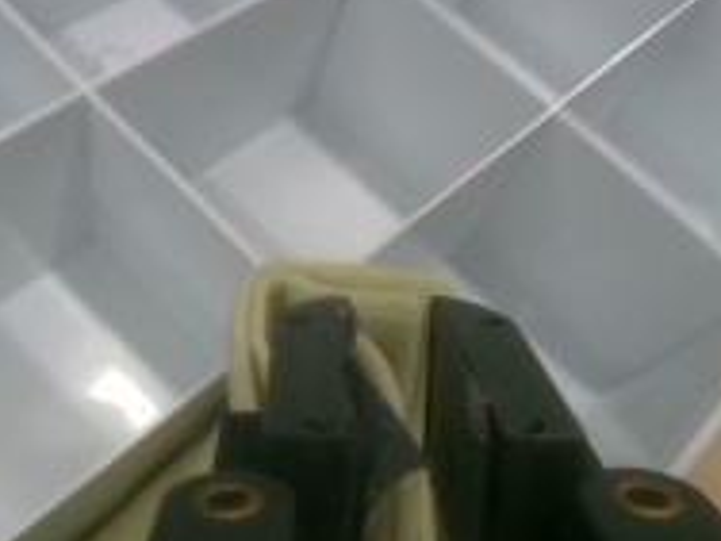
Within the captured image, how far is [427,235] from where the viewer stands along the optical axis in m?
0.184

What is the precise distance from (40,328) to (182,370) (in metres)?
0.035

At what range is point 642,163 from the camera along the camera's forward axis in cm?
25.7

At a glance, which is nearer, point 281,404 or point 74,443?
point 281,404

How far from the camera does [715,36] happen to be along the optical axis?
22.8 centimetres

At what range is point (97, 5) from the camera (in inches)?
9.38

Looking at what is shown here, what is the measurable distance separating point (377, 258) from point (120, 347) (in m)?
0.069

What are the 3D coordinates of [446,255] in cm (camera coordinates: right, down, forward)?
(2.2, -0.4, 21.9)

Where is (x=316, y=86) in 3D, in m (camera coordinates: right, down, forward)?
(-0.013, -0.051, 0.234)

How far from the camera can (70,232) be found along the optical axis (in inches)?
7.56

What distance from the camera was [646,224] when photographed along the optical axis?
0.614 feet

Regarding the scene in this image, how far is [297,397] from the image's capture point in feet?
0.267

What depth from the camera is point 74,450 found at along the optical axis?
0.589 feet

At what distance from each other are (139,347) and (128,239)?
0.026 m

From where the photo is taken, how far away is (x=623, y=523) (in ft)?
0.216

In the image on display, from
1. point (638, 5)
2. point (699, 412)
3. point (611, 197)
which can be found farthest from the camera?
point (638, 5)

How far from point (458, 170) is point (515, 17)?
0.239ft

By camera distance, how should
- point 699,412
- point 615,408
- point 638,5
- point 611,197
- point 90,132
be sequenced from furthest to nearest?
1. point 638,5
2. point 615,408
3. point 611,197
4. point 90,132
5. point 699,412

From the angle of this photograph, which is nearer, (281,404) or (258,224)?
(281,404)

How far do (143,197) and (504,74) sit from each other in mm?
85

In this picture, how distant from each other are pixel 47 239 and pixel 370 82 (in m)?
0.092

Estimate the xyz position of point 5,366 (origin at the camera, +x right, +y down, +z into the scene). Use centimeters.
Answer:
(-8.1, 2.2, 18.5)

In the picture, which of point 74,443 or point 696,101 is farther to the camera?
point 696,101
